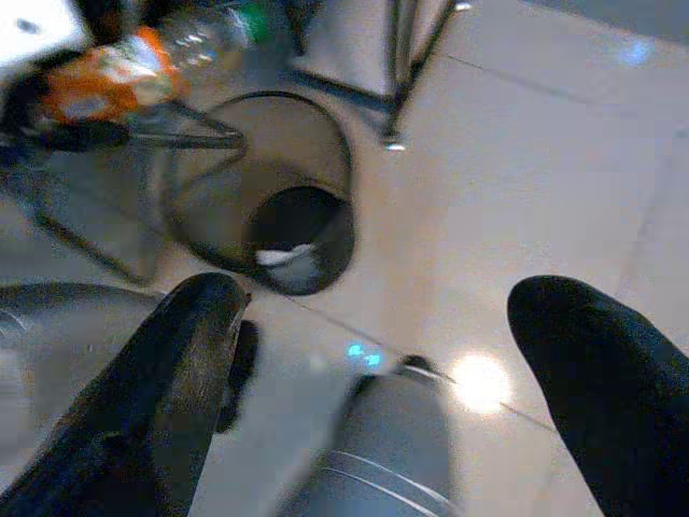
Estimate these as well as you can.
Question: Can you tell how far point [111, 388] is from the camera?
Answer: 6.2 cm

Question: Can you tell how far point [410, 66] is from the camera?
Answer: 66.7 cm

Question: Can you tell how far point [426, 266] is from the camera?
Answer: 69.4 cm

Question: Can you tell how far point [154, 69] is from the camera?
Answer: 33.1 cm

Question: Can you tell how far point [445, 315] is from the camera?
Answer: 67.2 cm

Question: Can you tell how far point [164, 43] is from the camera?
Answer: 33.1 cm

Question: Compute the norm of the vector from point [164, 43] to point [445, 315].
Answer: 51.7 cm

